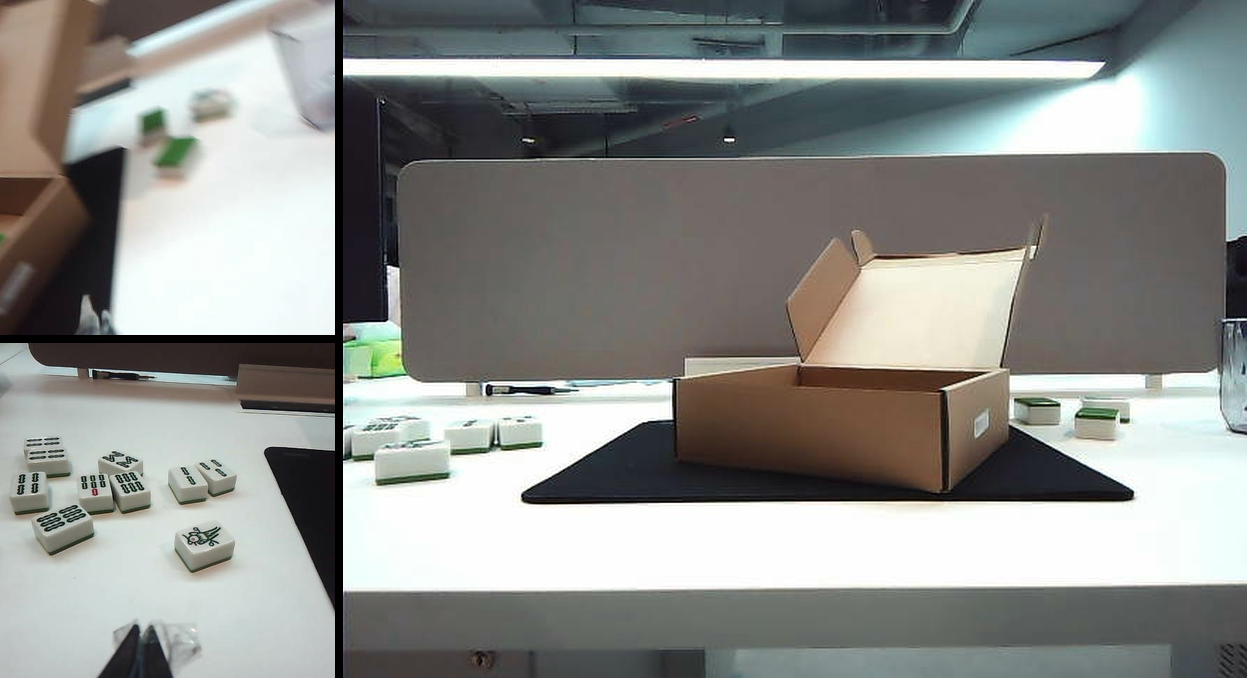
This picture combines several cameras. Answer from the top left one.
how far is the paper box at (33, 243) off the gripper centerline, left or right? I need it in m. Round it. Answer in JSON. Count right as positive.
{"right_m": -0.08}
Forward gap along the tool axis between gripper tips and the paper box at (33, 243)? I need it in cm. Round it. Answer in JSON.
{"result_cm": 21}
